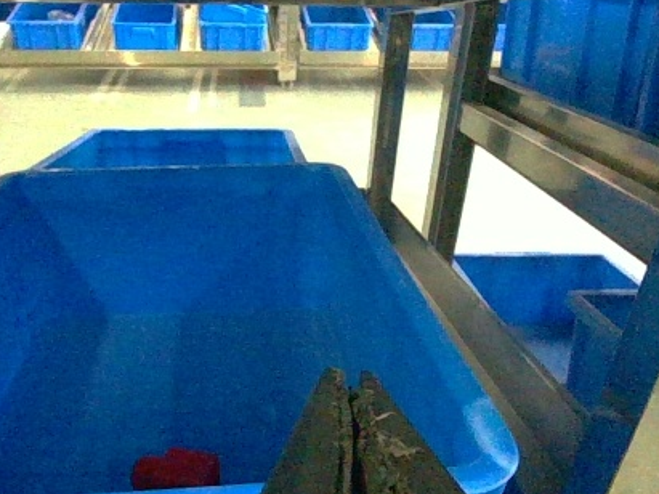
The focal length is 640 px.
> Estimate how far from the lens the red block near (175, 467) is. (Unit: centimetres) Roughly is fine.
43 cm
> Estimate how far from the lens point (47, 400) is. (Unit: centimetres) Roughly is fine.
54 cm
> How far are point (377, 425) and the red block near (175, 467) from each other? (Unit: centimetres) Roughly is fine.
38 cm
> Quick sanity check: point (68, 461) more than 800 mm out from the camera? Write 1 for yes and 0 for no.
0
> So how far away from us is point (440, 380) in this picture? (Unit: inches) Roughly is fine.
13 in
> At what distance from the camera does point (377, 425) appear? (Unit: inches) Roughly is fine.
3 in
